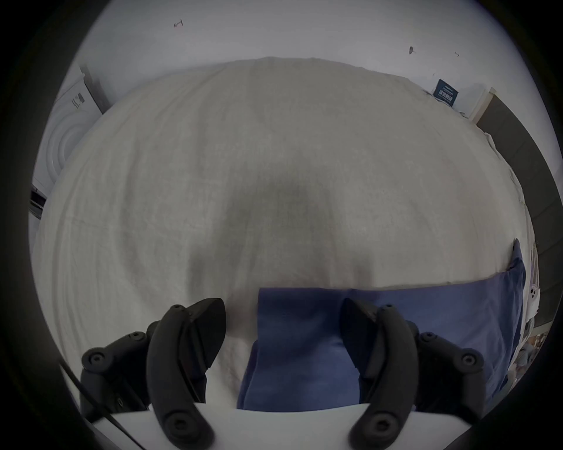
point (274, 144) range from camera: 15.2 centimetres
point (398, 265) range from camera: 10.8 centimetres
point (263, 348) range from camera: 8.8 centimetres
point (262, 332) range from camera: 9.2 centimetres
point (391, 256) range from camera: 11.1 centimetres
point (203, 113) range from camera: 18.6 centimetres
